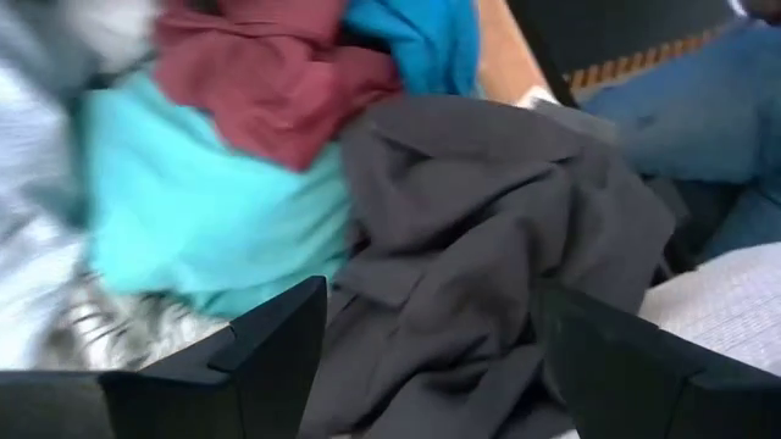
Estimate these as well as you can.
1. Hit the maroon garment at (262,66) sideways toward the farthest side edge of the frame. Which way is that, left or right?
Right
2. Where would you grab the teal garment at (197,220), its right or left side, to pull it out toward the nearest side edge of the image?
Left
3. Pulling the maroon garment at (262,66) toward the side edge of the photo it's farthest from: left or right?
Right
